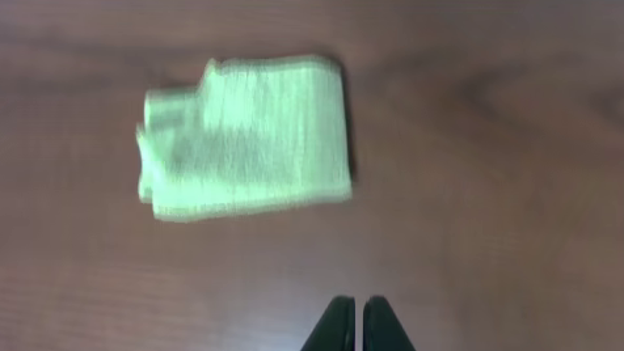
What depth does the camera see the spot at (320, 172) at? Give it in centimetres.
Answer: Approximately 33.5 cm
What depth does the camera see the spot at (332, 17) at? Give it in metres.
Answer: Approximately 0.373 m
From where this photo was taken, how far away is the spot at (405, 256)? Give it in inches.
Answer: Approximately 13.3 in
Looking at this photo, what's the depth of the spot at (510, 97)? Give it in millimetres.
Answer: Approximately 341 mm
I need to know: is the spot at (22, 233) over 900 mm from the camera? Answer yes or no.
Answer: No
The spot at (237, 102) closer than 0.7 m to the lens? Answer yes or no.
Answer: Yes
